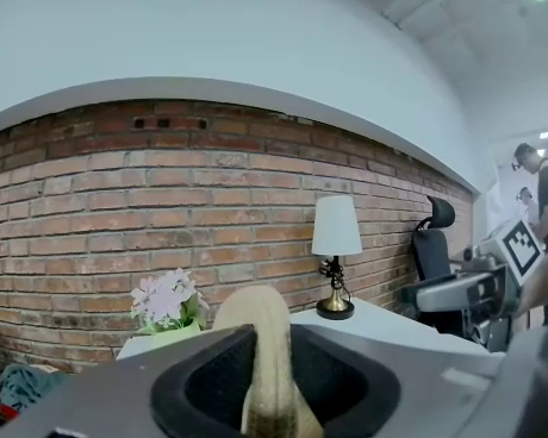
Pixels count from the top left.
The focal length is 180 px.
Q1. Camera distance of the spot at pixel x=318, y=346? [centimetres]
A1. Roughly 7.2 centimetres.

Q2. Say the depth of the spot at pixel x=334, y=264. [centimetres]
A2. The spot at pixel x=334, y=264 sits about 56.0 centimetres away.

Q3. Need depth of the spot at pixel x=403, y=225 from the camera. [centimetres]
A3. Roughly 87.2 centimetres from the viewpoint.

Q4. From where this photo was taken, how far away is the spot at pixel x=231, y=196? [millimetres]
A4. Maybe 534 millimetres.

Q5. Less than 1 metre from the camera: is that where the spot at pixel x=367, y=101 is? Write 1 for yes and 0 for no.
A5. 1

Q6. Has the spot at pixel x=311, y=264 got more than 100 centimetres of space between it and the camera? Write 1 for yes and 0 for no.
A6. 0

